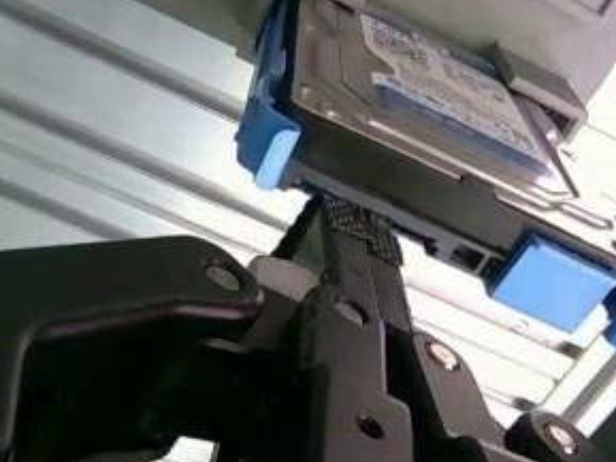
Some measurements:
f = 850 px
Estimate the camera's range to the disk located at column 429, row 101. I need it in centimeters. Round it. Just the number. 25
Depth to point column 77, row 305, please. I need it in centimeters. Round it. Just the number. 9
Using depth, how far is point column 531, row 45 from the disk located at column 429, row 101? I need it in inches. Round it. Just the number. 4
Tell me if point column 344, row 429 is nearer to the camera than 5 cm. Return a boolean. false
